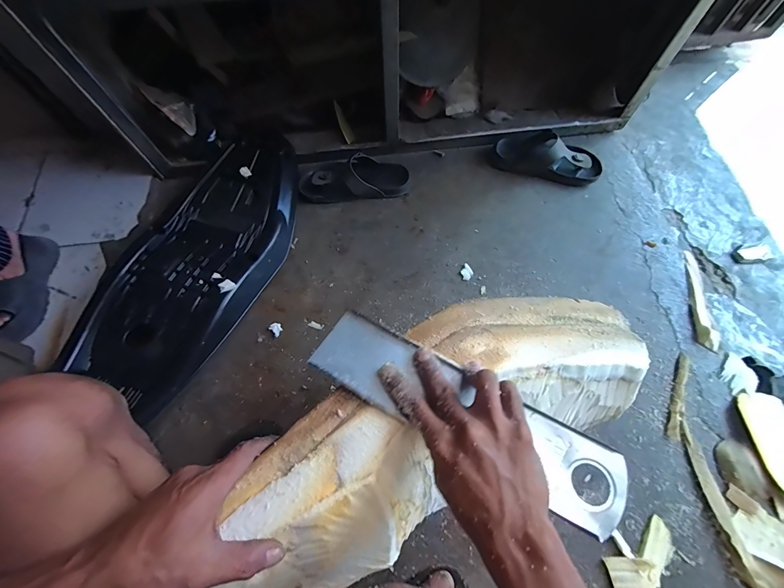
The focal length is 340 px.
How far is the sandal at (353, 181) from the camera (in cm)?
82.5
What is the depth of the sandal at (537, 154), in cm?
83.2
